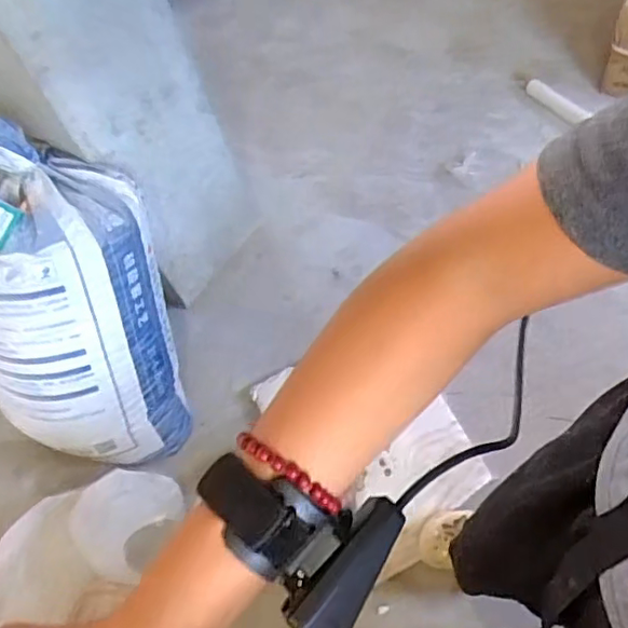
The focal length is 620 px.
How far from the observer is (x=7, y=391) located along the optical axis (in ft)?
4.013

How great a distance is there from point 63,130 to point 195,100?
0.283 meters

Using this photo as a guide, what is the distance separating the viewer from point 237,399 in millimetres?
1486

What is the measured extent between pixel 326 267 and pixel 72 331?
2.300ft

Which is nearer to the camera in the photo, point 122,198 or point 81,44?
point 81,44

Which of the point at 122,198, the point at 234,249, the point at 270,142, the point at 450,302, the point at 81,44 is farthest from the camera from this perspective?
the point at 270,142

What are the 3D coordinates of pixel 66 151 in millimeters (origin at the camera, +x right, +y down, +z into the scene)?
(-450, -299, 1166)

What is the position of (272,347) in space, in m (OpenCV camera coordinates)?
(-0.101, 0.083, 1.585)

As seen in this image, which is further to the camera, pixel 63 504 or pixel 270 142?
pixel 270 142

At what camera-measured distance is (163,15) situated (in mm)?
1144

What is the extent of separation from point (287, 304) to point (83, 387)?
0.556 metres

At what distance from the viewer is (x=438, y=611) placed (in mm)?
1186

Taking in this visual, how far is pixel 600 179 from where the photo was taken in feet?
0.669

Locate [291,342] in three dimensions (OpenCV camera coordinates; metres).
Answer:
(-0.053, 0.070, 1.592)

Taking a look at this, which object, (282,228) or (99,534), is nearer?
(99,534)

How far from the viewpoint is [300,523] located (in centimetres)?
26.4

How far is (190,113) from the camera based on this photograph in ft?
4.221

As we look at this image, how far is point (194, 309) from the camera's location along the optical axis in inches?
62.14

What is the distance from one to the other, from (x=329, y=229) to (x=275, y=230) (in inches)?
5.80

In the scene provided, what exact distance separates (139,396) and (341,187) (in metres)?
0.798

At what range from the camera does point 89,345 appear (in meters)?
1.170

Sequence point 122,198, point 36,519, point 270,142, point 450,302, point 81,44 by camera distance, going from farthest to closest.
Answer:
point 270,142 → point 36,519 → point 122,198 → point 81,44 → point 450,302

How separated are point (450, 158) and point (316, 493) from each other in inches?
64.14
